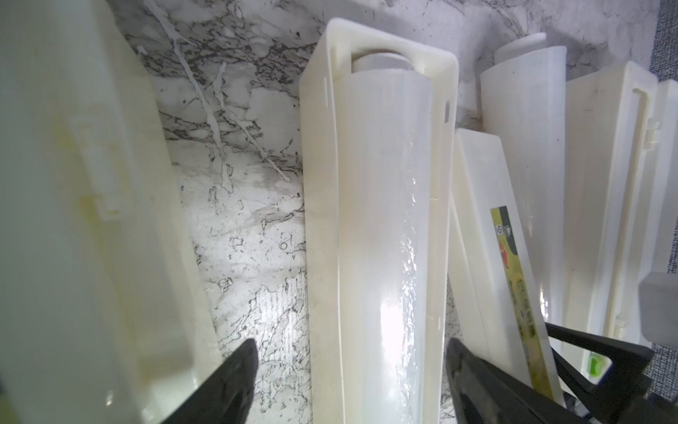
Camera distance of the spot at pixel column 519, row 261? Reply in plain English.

I'd estimate 0.18 m.

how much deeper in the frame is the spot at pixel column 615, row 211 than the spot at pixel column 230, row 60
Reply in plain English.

Close to 0.11 m.

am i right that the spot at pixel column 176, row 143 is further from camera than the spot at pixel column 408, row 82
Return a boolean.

true

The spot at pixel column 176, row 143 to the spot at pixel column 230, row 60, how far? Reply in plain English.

Looks like 0.06 m.

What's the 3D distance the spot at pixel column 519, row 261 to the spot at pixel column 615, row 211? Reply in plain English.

That's roughly 0.18 m.

